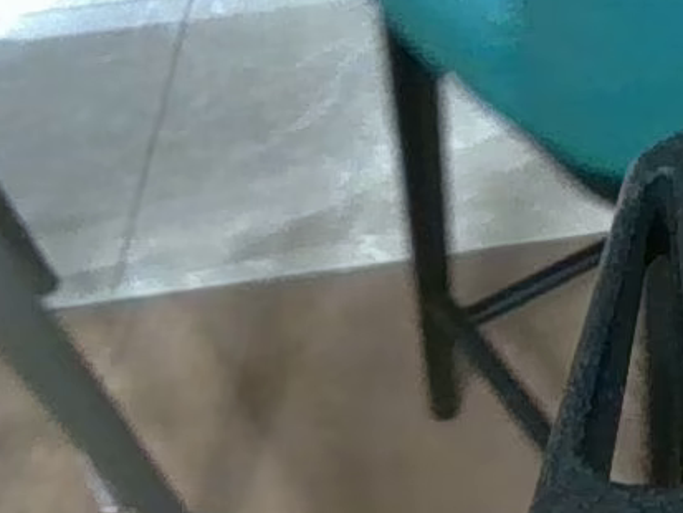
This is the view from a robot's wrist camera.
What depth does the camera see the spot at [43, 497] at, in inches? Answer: 43.9 in.
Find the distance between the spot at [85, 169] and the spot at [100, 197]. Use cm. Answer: 6.1 cm.
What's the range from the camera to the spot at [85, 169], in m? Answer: 1.433 m.
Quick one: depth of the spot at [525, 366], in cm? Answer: 107.2 cm.
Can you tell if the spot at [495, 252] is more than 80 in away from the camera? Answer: No.
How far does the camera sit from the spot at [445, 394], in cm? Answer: 101.6 cm.
